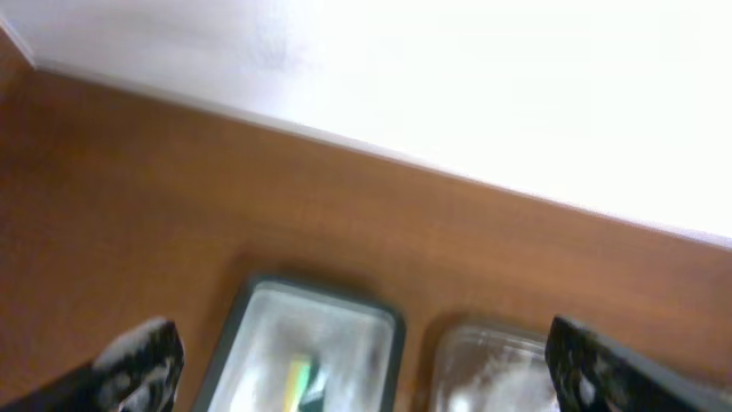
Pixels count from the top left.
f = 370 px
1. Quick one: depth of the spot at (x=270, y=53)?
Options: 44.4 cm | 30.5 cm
44.4 cm
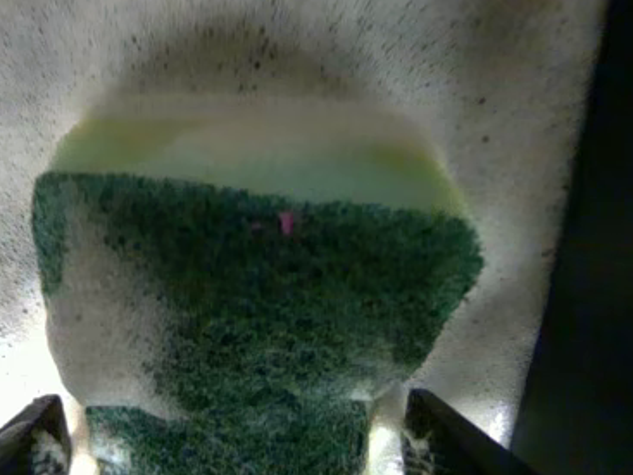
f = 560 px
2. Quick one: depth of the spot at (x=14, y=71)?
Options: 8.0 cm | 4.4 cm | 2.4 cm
8.0 cm
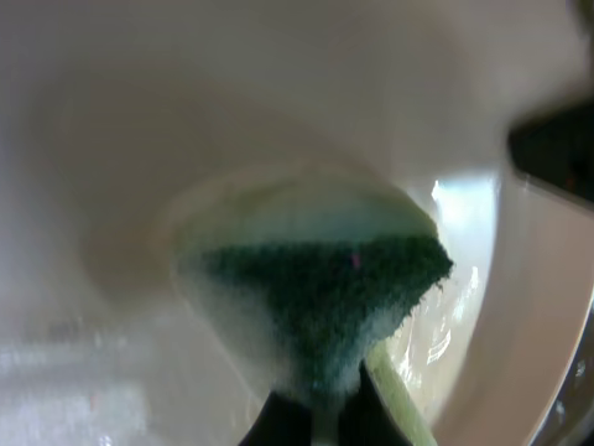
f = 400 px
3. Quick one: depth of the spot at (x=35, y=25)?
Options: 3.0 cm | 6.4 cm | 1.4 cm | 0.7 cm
6.4 cm
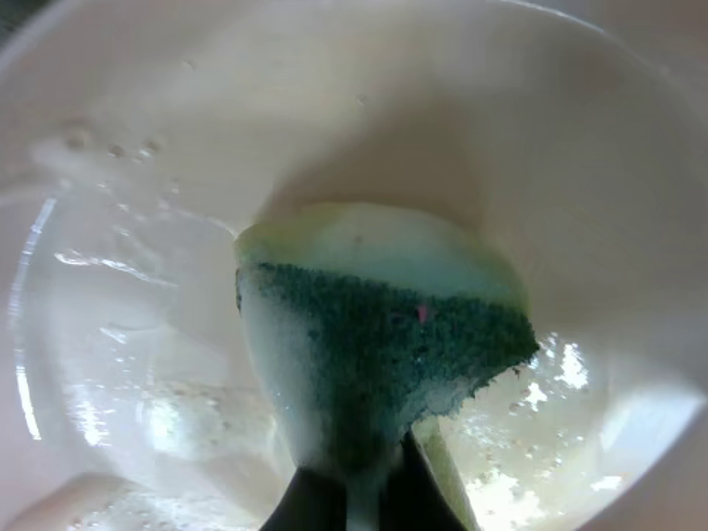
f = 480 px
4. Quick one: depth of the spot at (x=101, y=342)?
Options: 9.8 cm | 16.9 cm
9.8 cm
